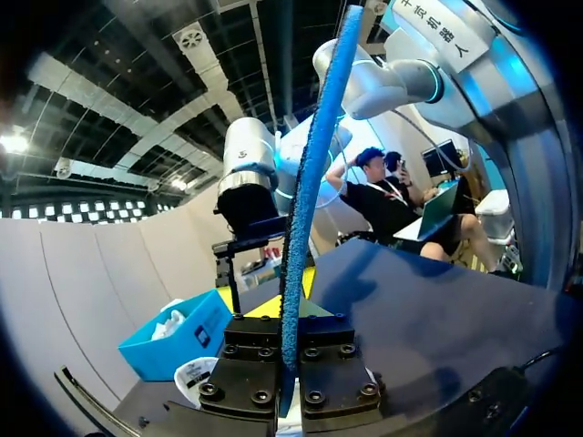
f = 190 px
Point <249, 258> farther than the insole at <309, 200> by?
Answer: ~2.39 m
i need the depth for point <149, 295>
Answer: ~1.73 m
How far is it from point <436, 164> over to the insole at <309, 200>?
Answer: ~2.64 m
